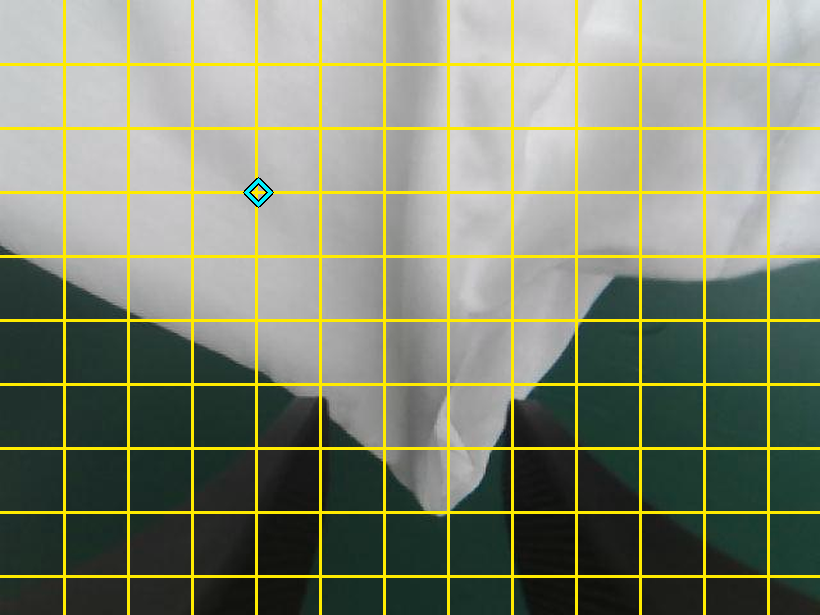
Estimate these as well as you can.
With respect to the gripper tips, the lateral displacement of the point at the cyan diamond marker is four centimetres to the left.
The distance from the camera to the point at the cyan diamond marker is fifteen centimetres.
